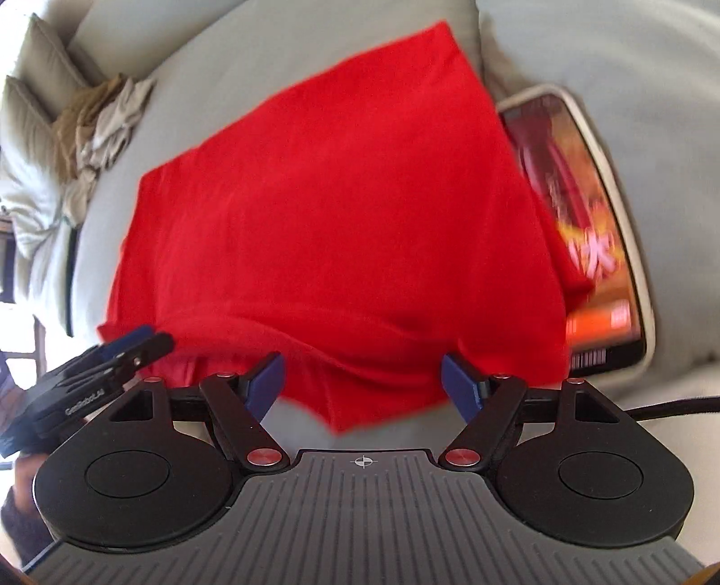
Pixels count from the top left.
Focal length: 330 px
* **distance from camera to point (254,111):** 27.9 cm
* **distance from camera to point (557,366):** 13.1 cm
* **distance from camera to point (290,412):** 20.4 cm
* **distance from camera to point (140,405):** 7.2 cm
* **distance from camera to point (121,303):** 29.7 cm
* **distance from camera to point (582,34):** 11.8 cm
